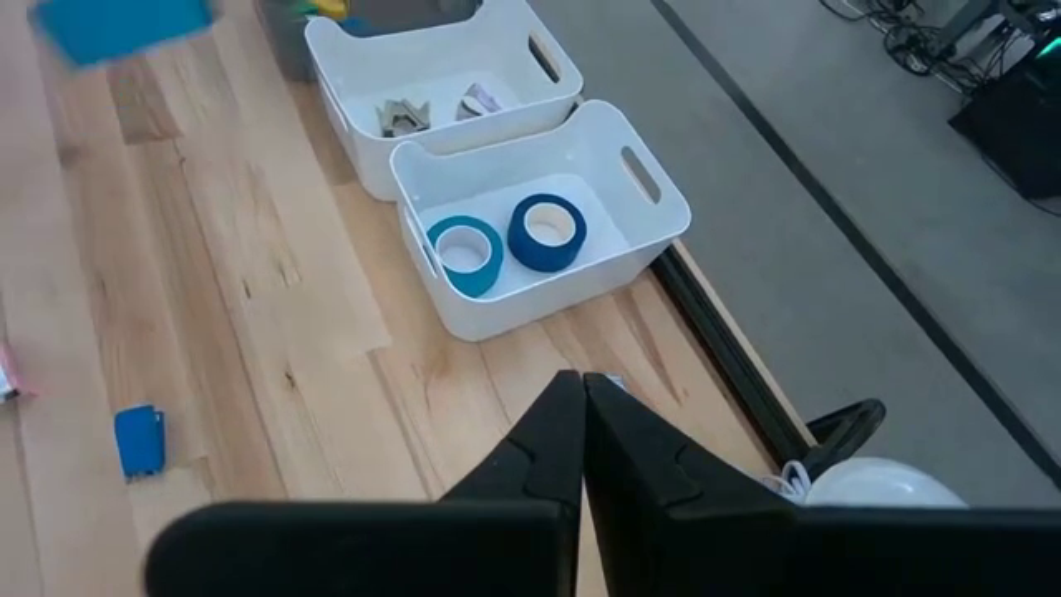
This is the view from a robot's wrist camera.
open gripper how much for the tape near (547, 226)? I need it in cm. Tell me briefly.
Something like 5.9 centimetres.

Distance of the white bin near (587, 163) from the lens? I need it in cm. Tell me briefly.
That's 47.9 centimetres.

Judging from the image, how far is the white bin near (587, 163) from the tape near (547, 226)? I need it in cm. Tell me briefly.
8.0 centimetres or so.

